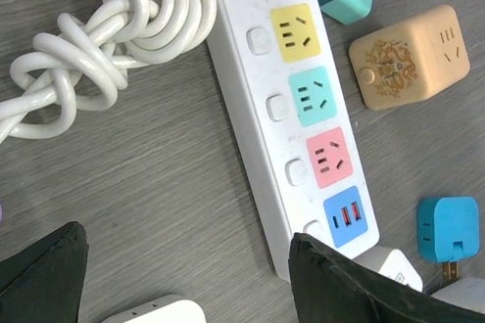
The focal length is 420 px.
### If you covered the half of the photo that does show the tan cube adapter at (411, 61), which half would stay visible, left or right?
left

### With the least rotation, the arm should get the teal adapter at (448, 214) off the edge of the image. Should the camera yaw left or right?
left

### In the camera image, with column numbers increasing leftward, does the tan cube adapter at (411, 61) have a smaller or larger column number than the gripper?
smaller

